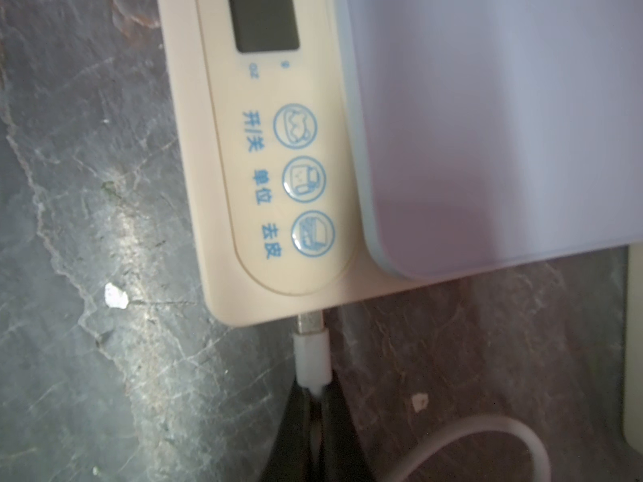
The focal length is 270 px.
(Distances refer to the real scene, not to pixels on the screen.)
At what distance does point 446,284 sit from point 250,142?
0.088 m

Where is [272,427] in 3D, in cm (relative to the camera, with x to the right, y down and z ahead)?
(-1.8, 6.2, 9.7)

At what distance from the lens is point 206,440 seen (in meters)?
0.092

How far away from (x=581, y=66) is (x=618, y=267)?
90 mm

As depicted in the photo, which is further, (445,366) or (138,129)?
(445,366)

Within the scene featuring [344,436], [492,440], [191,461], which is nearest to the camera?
[344,436]

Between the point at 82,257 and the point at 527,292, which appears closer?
the point at 82,257

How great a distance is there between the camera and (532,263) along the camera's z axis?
0.118m

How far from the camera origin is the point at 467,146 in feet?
0.257

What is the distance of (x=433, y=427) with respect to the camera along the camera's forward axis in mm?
109

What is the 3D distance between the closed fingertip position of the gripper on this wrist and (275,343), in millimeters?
19

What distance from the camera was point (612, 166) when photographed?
3.48 inches

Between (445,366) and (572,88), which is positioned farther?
(445,366)

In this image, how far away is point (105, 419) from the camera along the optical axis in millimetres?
86

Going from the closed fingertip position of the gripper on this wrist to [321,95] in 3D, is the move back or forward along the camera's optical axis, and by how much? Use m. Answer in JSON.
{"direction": "back", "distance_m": 0.021}

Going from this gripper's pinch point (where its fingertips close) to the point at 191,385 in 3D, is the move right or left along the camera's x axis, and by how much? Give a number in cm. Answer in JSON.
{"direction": "left", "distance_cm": 4.0}

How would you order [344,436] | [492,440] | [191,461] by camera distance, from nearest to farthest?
[344,436], [191,461], [492,440]

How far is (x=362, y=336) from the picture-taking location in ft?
0.339

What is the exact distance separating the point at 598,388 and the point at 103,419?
196mm

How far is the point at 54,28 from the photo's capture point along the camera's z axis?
8.2cm

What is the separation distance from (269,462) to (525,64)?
0.398 feet

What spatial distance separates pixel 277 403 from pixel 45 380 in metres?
0.075

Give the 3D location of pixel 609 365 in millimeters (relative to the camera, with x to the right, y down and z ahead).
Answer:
(126, 51, 126)

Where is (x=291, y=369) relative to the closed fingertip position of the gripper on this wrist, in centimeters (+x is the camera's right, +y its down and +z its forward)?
(-0.7, -0.6, 0.2)

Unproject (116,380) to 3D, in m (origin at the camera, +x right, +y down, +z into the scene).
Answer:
(-0.068, 0.043, 0.086)

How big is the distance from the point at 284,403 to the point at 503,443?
0.303 ft

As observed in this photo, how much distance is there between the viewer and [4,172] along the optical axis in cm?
7.9
